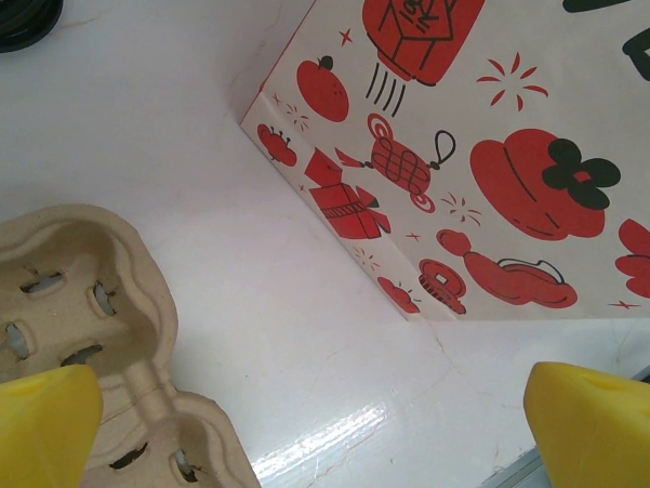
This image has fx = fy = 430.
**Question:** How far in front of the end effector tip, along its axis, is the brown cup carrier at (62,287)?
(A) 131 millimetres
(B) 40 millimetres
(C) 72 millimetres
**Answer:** (A) 131 millimetres

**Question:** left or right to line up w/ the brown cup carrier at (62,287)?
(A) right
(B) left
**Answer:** (B) left

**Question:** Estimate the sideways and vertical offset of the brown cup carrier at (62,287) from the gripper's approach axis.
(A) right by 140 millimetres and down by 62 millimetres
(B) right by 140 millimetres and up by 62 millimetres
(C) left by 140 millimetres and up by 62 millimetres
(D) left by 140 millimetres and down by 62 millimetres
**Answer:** (D) left by 140 millimetres and down by 62 millimetres

